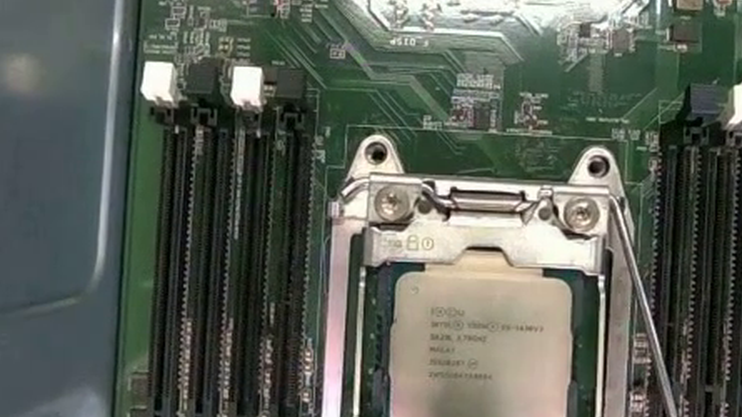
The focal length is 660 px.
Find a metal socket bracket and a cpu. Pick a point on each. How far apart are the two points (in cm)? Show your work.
Metal socket bracket: at (365, 352), depth ~ 16.5 cm
Cpu: at (484, 347), depth ~ 15.9 cm
Difference across the image ~ 2.9 cm
Depth difference = 16.5 - 15.9 = 0.6 cm
Straight-line distance = sqrt(difference across the image**2 + depth difference**2) = sqrt(2.9**2 + 0.6**2) = 3.0 cm
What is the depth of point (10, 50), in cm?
12.3
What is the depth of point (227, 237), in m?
0.167
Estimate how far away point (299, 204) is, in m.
0.166
